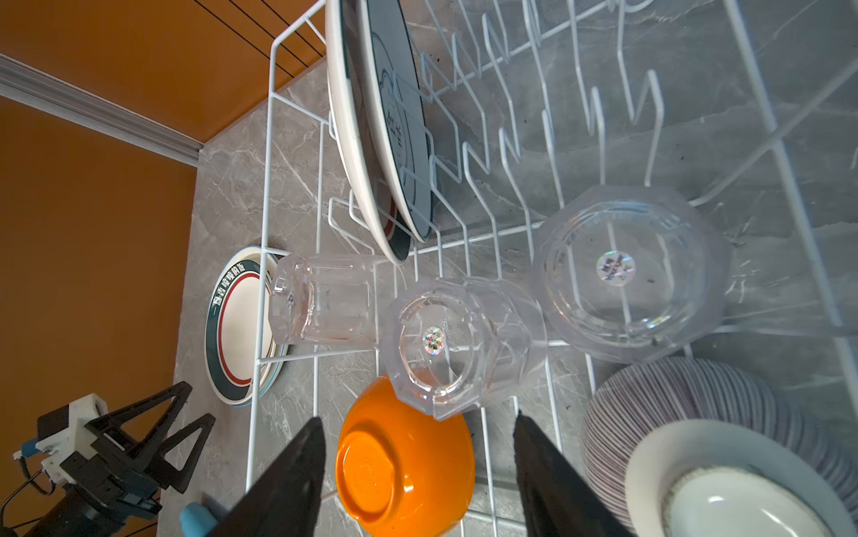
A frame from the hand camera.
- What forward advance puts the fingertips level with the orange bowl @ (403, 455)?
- approximately 0.061 m
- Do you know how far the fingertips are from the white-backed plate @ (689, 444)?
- approximately 0.124 m
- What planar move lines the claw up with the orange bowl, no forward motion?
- left 0.008 m and down 0.109 m
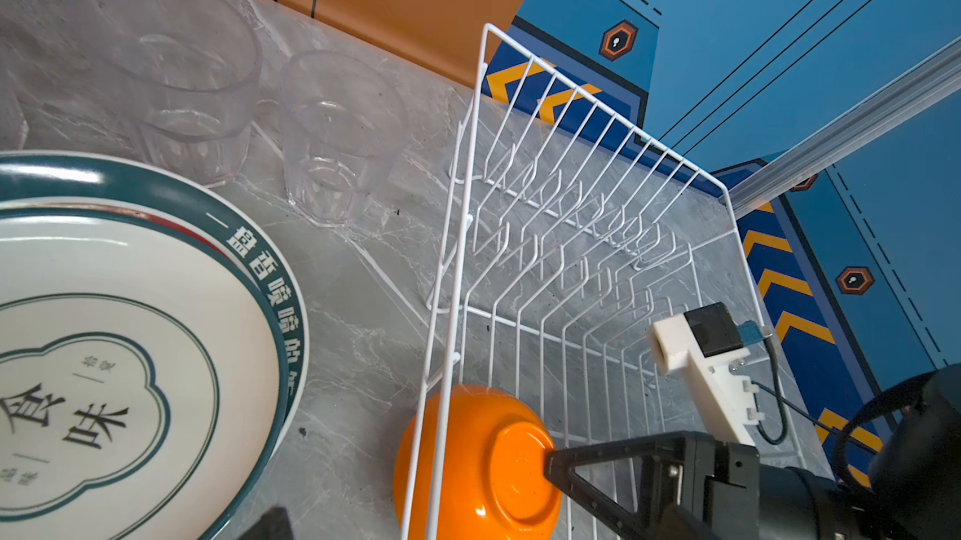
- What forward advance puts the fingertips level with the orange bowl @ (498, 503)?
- approximately 0.076 m
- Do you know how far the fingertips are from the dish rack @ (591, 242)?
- approximately 0.431 m
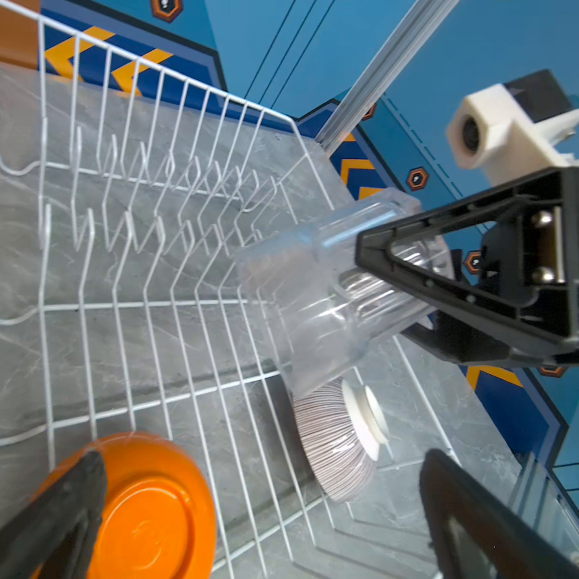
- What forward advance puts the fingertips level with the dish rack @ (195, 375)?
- approximately 0.180 m
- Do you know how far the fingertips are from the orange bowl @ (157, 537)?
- approximately 0.119 m
